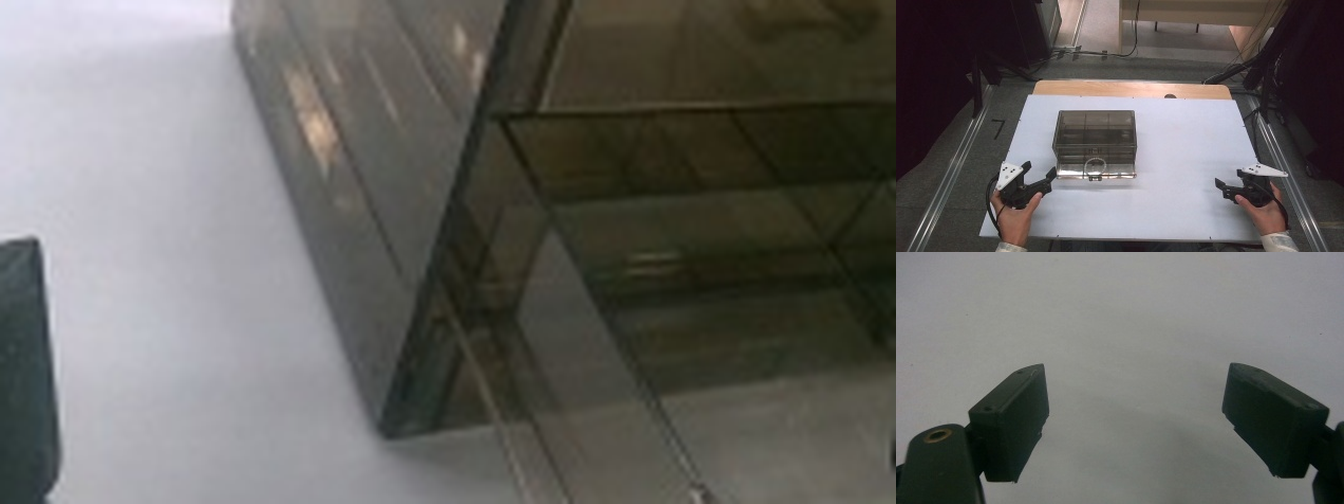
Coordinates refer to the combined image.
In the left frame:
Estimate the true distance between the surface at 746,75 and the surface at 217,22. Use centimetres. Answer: About 16.6 centimetres.
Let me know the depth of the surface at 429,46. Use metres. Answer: I'd estimate 0.158 metres.
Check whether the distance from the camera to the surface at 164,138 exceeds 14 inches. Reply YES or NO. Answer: NO
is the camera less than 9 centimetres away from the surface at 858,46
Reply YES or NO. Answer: NO
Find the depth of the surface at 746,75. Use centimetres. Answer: It's about 15.8 centimetres away.
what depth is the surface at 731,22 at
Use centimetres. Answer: Roughly 14.9 centimetres from the viewpoint.
